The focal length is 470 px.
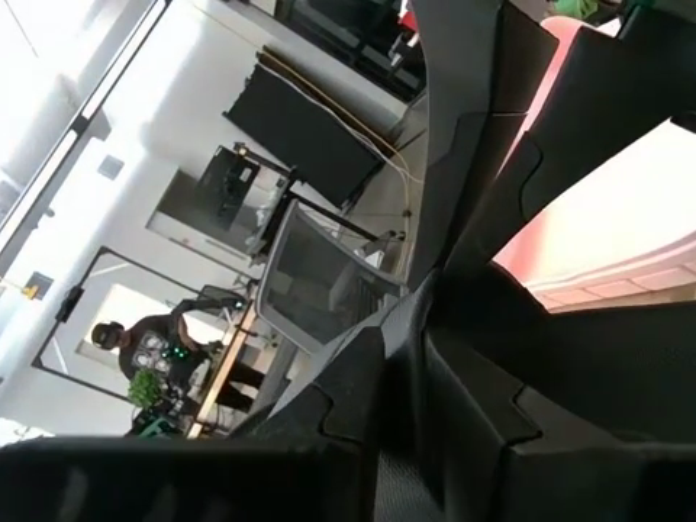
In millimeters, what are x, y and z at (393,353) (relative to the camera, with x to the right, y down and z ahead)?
(10, 19, 98)

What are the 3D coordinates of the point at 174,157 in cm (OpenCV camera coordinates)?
(-151.8, -91.0, 416.9)

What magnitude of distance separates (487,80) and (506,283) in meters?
0.059

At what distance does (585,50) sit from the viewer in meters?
0.077

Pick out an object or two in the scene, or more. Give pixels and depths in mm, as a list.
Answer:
- slide [676,196]: 177 mm

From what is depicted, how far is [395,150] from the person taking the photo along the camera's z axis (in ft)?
13.955

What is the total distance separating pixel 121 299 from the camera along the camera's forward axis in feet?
11.792

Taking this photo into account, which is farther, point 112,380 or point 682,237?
point 112,380

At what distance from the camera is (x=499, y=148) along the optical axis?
0.306 feet

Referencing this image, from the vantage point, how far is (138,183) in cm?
408.5

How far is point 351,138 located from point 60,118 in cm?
229.0

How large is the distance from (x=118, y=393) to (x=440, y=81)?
401.2 centimetres

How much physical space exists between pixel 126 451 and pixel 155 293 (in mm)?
3959

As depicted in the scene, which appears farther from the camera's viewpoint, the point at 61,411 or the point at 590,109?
the point at 61,411

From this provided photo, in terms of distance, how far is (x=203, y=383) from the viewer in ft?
9.876

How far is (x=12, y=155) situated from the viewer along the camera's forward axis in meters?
3.429

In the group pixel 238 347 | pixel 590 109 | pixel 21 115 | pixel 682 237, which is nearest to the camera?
pixel 590 109

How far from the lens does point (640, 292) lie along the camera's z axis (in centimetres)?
20.6
